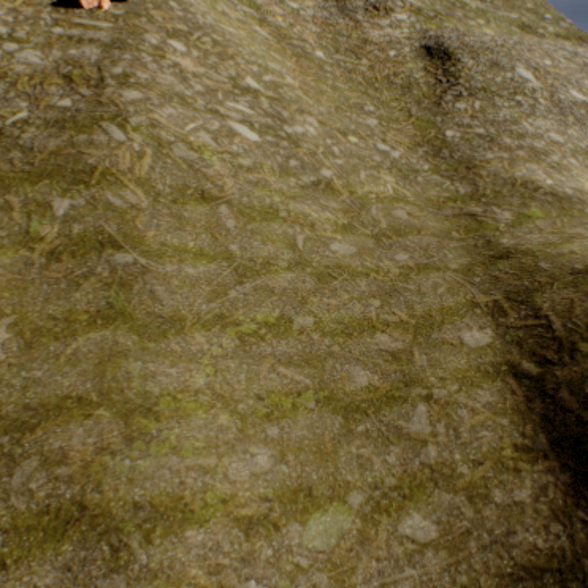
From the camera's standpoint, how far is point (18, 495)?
1320cm

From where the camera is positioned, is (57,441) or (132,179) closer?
(57,441)

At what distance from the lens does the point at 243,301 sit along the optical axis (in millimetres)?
18271

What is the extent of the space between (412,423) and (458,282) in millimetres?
6941

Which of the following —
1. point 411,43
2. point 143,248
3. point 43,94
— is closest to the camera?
point 143,248

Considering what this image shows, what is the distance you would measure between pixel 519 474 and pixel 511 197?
16.1 metres

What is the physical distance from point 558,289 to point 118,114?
19.1 meters

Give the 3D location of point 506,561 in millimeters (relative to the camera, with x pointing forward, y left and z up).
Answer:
(12141, -5472, -6895)

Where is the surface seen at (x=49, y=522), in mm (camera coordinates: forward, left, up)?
(12826, 5560, -5362)

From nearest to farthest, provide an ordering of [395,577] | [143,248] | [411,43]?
[395,577] → [143,248] → [411,43]

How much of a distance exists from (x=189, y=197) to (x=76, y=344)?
24.8 feet

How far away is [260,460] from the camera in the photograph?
14181mm

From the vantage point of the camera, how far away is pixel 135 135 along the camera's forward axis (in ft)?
73.0

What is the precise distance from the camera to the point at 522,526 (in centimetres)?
1248

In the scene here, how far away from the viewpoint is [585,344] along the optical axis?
15200mm

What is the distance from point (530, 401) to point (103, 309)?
13.7 m

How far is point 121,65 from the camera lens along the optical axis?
25.0m

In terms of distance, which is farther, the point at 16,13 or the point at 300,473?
the point at 16,13

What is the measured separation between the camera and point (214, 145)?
23.7m

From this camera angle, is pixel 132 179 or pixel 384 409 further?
pixel 132 179

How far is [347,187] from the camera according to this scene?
993 inches

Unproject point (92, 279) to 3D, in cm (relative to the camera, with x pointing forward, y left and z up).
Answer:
(1780, 633, 43)

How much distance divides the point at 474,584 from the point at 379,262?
12.6 meters
